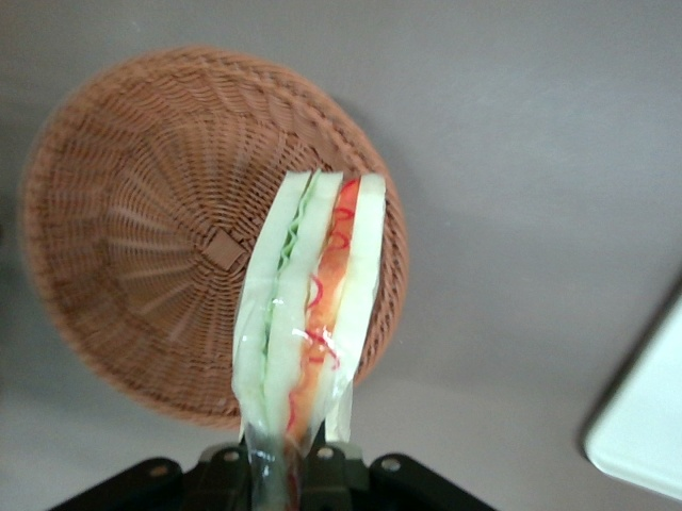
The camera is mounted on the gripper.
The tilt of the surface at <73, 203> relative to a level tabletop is 53°.
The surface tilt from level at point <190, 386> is 57°.
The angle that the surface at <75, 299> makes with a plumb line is 38°.
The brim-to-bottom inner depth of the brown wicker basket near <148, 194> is 3.9 cm.
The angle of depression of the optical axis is 74°.
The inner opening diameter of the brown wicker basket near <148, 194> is 27.2 cm.
